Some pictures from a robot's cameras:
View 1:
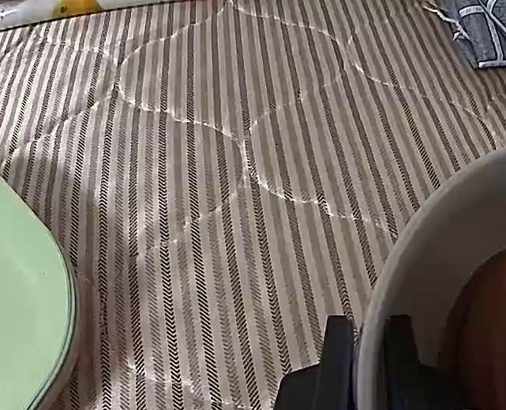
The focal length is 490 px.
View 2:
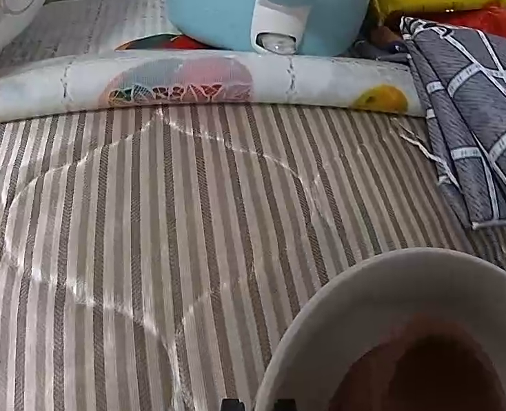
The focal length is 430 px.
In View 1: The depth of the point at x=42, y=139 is 27 cm.
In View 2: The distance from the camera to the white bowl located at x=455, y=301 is 13 cm.
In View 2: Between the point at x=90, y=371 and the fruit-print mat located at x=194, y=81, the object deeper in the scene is the fruit-print mat located at x=194, y=81.
